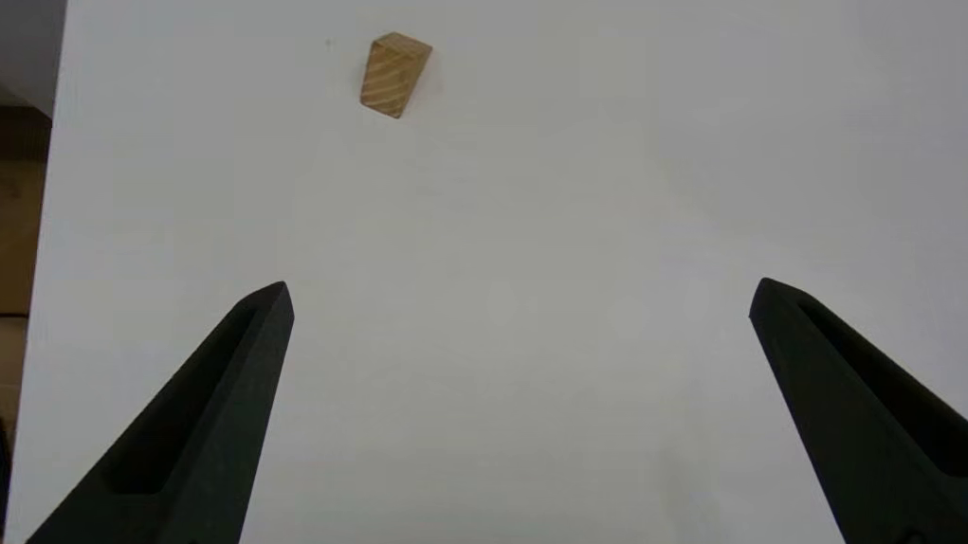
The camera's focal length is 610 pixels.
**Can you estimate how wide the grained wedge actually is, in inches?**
1.1

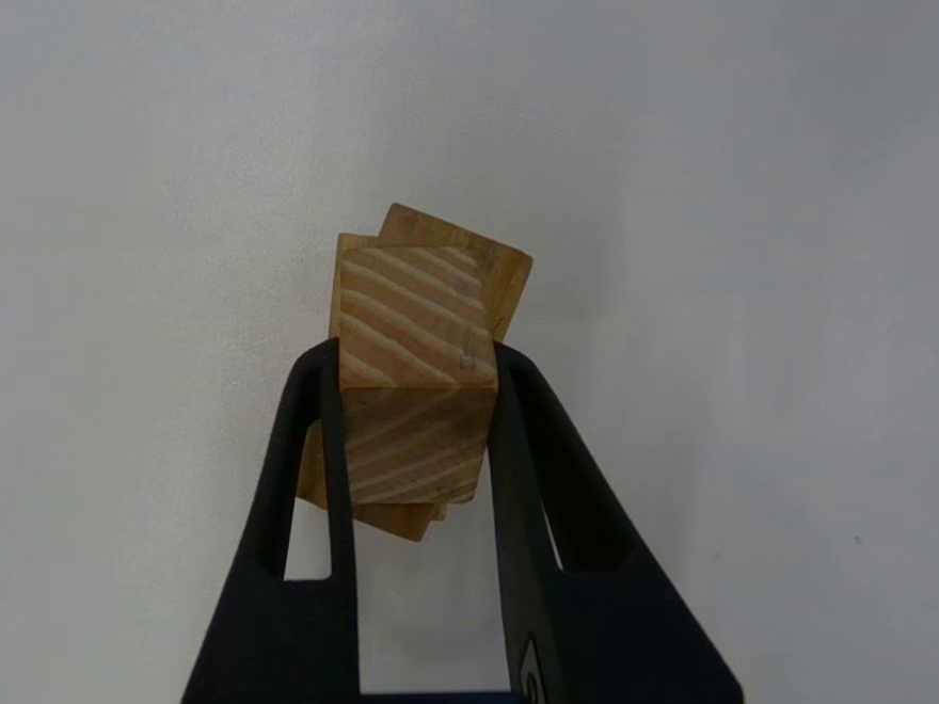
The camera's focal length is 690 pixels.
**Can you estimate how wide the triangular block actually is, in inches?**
1.0

